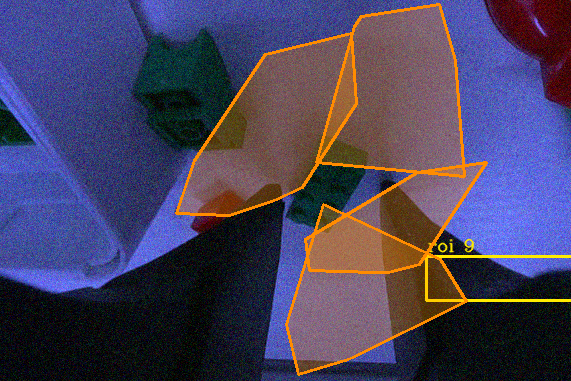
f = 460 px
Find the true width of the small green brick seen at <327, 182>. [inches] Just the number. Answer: 0.6
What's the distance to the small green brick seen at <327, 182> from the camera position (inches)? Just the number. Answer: 5.5
